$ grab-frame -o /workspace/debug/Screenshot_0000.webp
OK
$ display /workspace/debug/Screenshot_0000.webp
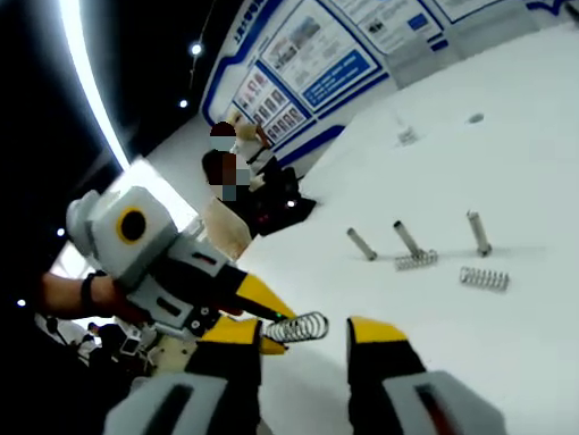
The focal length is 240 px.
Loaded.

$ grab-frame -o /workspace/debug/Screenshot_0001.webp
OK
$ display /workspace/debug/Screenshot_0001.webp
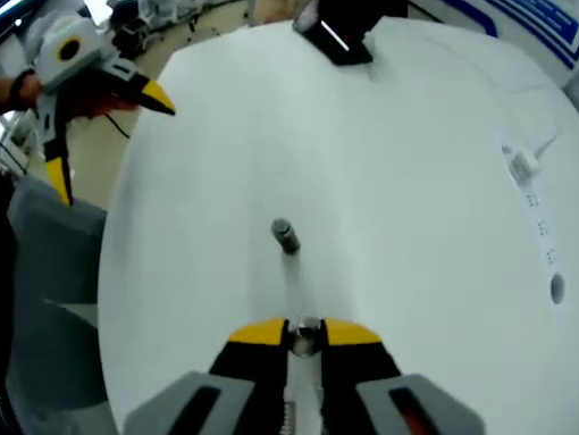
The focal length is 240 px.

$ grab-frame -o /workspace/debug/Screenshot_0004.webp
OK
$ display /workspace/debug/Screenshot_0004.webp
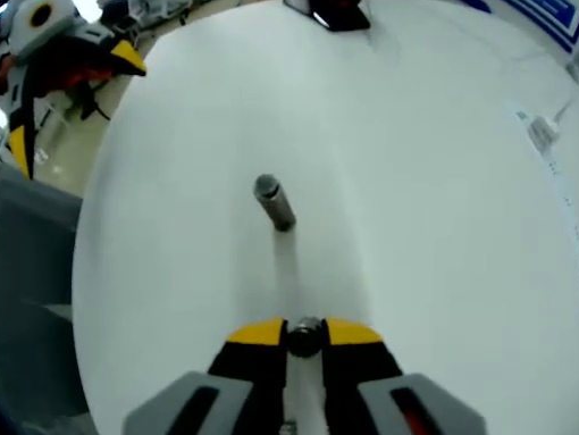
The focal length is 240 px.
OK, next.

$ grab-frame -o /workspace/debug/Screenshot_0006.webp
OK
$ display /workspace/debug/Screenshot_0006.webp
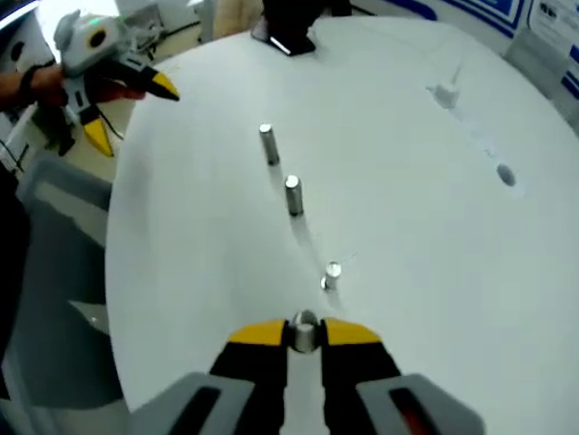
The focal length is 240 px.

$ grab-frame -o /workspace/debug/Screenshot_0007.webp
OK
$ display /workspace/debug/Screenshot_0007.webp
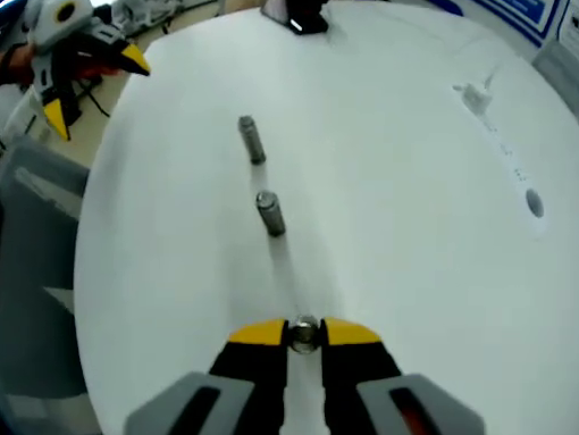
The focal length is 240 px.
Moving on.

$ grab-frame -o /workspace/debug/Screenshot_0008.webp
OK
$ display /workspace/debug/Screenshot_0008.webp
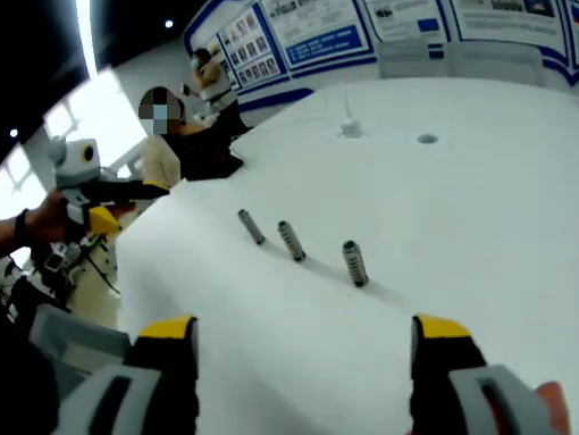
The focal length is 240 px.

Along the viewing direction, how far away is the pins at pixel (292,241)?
0.264 metres

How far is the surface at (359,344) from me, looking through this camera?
0.179 metres

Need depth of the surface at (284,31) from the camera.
2.099 metres

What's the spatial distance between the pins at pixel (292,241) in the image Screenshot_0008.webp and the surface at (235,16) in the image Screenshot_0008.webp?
3.499 metres

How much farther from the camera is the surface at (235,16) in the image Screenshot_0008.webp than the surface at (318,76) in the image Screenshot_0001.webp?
1.991 metres

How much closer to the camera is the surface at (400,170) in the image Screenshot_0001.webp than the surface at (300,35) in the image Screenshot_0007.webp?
0.109 metres

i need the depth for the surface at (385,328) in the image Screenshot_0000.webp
0.085 metres

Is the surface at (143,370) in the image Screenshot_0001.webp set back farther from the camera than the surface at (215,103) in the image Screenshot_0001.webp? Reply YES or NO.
NO

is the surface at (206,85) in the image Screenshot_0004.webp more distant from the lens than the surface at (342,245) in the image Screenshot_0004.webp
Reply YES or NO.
YES

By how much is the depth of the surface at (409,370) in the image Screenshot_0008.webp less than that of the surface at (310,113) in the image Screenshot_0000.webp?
2.676 metres

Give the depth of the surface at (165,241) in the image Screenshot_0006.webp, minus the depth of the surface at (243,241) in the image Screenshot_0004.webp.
0.085 metres

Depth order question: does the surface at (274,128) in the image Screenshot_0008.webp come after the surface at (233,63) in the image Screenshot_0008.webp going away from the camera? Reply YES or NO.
NO

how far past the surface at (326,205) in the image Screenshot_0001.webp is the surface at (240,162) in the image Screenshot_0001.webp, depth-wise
0.036 metres

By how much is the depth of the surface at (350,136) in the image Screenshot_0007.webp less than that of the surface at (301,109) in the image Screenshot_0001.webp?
0.056 metres

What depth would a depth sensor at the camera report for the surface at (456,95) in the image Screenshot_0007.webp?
0.258 metres

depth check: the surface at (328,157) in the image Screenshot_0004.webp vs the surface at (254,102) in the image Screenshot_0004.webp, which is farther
the surface at (254,102) in the image Screenshot_0004.webp

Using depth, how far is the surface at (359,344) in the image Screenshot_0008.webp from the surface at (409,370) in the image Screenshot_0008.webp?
0.051 metres

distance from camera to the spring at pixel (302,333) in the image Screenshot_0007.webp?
0.111 metres

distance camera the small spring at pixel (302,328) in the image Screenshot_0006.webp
0.111 metres

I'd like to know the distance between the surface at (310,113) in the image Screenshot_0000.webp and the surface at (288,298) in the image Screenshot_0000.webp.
2.845 metres

